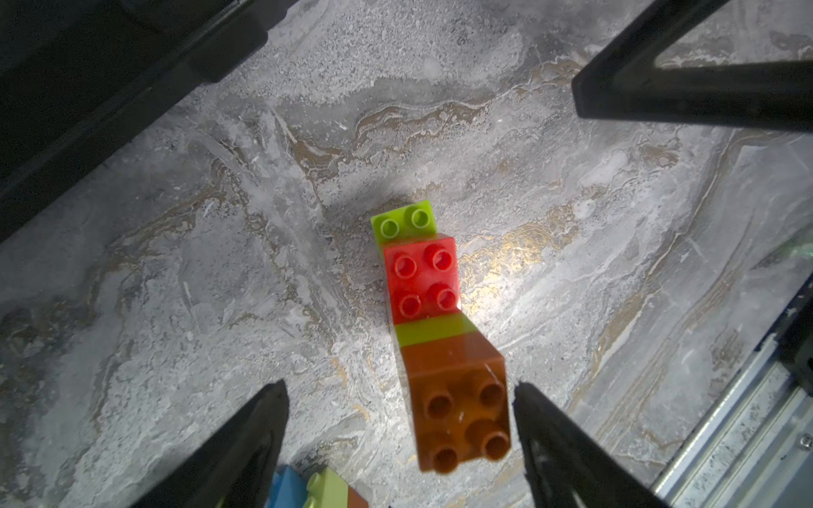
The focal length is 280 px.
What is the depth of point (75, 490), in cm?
16.7
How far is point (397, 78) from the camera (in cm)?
17.5
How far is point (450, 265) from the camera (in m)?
0.121
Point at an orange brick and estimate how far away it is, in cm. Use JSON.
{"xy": [455, 367], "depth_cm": 8.6}
